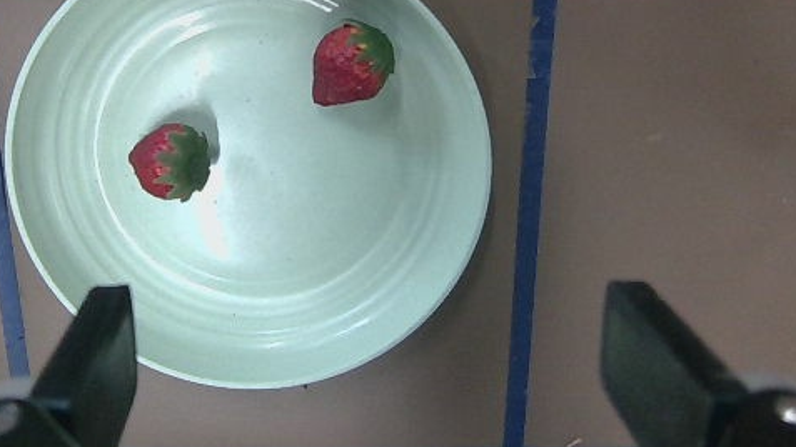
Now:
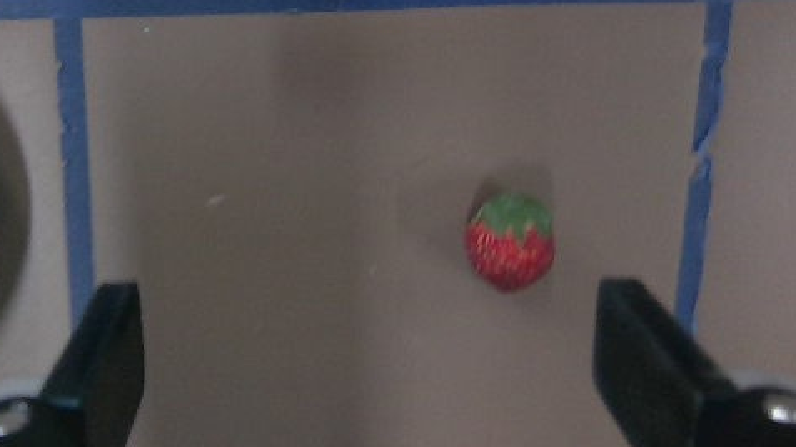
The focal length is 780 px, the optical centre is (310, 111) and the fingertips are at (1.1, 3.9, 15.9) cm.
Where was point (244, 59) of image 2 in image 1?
[697, 17]
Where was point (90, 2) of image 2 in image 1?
out of view
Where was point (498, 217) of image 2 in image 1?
out of view
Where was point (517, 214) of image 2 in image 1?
out of view
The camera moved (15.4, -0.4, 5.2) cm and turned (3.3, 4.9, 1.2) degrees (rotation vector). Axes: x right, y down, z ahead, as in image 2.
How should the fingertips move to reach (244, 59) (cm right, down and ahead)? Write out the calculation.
In image 1: (697, 17)
Lens distortion: small
With the camera's turn undone = (697, 17) rotated by (-3.3, -4.9, -1.2) degrees = (614, 58)
Disparity in x = 614 − 244 = 370 px
Pixels from centre = 614 − 310 = 304 px
Depth = (focal length × move right − pixels from centre × move ahead) / disparity = (780 × 15.4 − 304 × 5.2) / 370 = (12012 − 1580.8) / 370 = 10431.2 / 370 = 28.2 cm
Right of the camera = (x − centre x) × depth / focal length = (244 − 310) × 28.2 / 780 = -2.4 cm
Down from the camera = (y − centre y) × depth / focal length = (59 − 111) × 28.2 / 780 = -1.9 cm
Offset = (right, down, depth) − fingertips = (-2.4, -1.9, 28.2) − (1.1, 3.9, 15.9) = (-3.5, -5.8, 12.3) cm
Would the fingertips close on that exact spot? no
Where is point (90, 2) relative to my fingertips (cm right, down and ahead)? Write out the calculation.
In image 1: out of view, so can't triangulate
Depth ≈ 27.4 cm
Right of the camera = (x − centre x) × depth / focal length = (90 − 310) × 27.4 / 780 = -7.7 cm
Down from the camera = (y − centre y) × depth / focal length = (2 − 111) × 27.4 / 780 = -3.8 cm
Offset = (right, down, depth) − fingertips = (-7.7, -3.8, 27.4) − (1.1, 3.9, 15.9) = (-8.8, -7.7, 11.5) cm
Would the fingertips close on that exact spot? no
